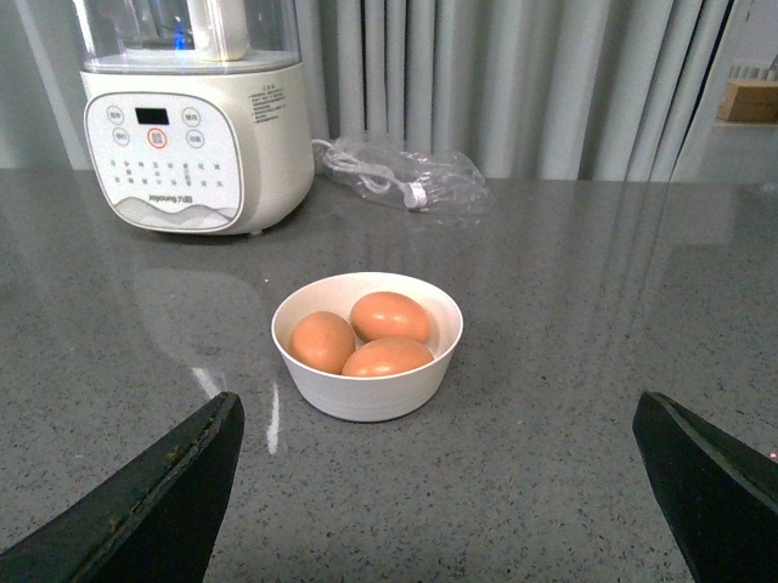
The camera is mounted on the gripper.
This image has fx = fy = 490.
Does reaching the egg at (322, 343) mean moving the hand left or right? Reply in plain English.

The answer is left.

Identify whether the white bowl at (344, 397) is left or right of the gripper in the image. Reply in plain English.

Left.

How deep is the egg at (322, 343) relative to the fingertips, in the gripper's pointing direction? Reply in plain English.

Looks like 0.164 metres.

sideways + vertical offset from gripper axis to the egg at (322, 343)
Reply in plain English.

The in-plane displacement from the gripper axis to the egg at (322, 343) amounts to 0.049 metres left and 0.101 metres down.

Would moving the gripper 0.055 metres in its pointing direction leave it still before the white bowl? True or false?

True.

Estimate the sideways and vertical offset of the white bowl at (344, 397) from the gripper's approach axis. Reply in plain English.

It's 0.034 metres left and 0.113 metres down in the gripper's frame.

